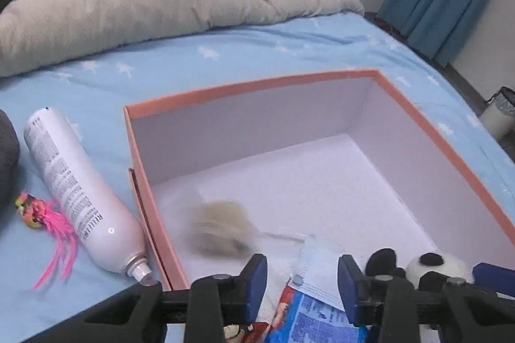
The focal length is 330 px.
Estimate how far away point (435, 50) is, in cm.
193.2
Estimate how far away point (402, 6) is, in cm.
195.4
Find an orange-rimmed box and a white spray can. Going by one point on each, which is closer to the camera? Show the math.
Orange-rimmed box: at (331, 156), depth ≈ 43.7 cm
White spray can: at (106, 228), depth ≈ 24.4 cm
Depths: 24.4 < 43.7
Closer: white spray can
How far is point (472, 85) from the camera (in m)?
1.953
